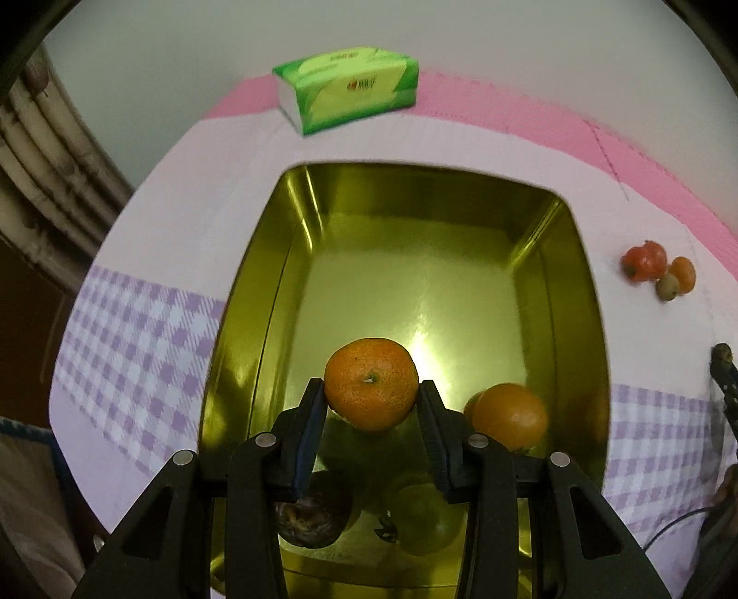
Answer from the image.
Where along the depth axis is the spot at <554, 400>, counting from the camera?
A) 134 mm
B) 80 mm
A

which is nearer, the spot at <284, 367> or the spot at <146, 211>
A) the spot at <146, 211>
B) the spot at <284, 367>
B

Say the depth of the spot at <449, 171>.
A) 76 mm
B) 265 mm
C) 142 mm
D) 497 mm
C

Relative to the camera, is the spot at <334, 500> nearer than the spot at <367, 79>?
A) Yes
B) No
A

Depth estimate for the spot at <576, 120>, please.
A) 554 mm
B) 260 mm
B

Estimate how far the spot at <334, 500> lies from the spot at <449, 171> in the physical scene.
A) 832 mm
B) 84 mm
C) 180 mm
D) 387 mm
C

